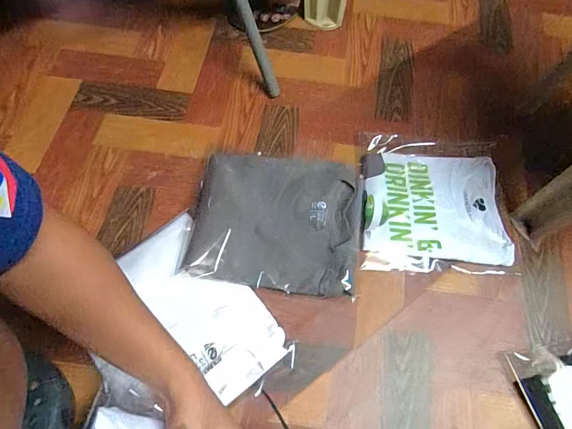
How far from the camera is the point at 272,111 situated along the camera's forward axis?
708 millimetres

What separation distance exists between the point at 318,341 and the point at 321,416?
97 millimetres

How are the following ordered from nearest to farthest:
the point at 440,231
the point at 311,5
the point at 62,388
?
the point at 62,388
the point at 440,231
the point at 311,5

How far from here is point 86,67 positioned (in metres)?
0.729

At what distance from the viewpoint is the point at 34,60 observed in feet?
2.389

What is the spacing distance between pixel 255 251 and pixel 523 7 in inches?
33.08

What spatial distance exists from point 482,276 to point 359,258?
0.637 ft

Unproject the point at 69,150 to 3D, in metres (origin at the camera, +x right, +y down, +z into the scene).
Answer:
(-0.377, -0.111, 0.665)

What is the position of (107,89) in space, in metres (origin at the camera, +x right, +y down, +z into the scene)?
(-0.334, -0.235, 0.716)

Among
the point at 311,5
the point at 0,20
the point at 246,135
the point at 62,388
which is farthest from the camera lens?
the point at 0,20

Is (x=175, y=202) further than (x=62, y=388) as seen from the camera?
Yes

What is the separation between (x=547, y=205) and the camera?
0.588 metres

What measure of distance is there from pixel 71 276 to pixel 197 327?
21.3cm

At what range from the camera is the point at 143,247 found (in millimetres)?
553

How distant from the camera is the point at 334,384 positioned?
531 mm

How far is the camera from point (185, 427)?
378 mm

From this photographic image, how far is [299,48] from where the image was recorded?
30.62 inches

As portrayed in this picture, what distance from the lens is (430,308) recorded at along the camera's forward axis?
57.7 cm

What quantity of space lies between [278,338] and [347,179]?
278 mm

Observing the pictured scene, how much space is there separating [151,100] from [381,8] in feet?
1.727

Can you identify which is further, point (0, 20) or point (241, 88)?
point (0, 20)

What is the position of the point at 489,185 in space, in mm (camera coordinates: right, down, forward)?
(347, -49, 651)
